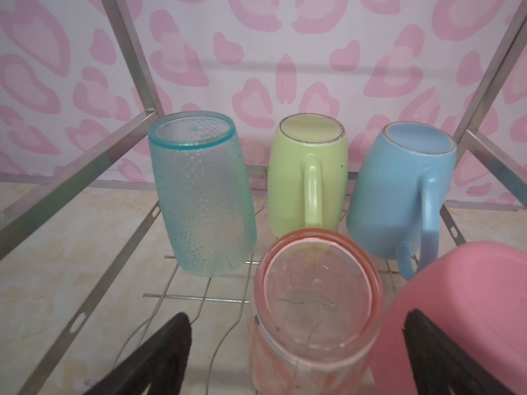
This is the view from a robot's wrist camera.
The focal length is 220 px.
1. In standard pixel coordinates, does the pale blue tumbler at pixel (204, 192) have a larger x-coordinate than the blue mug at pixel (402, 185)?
no
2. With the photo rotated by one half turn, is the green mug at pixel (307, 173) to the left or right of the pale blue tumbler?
left
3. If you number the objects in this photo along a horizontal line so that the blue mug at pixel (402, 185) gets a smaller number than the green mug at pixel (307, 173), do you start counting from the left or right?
right
